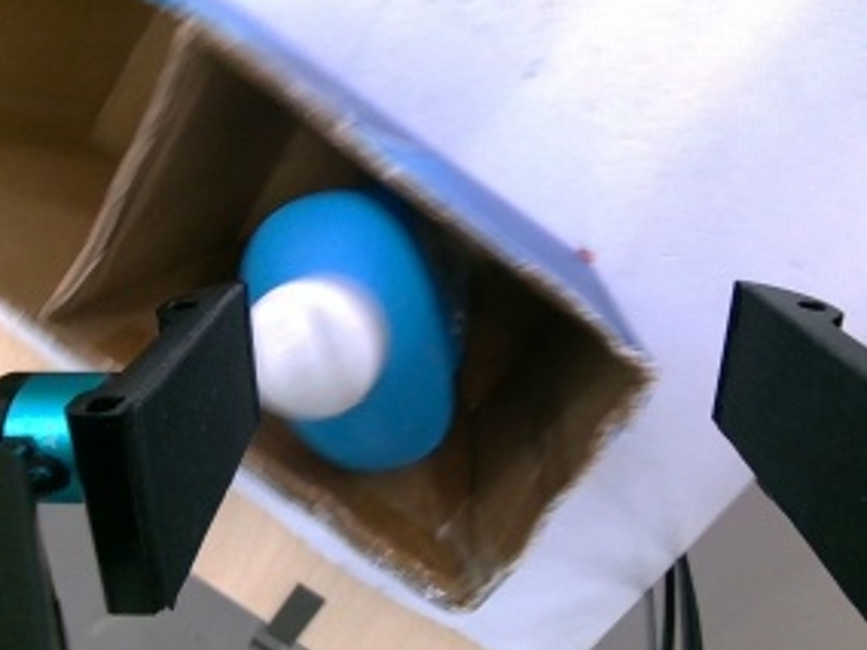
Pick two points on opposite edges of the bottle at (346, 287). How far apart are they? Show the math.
Physical size ≈ 8.2 cm
Edges: (333, 190), (372, 468)
Size in pixels = sqrt((372 - 333)^2 + (468 - 190)^2) = 281 px
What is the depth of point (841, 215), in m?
0.32
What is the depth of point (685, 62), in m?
0.31
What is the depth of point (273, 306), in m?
0.15
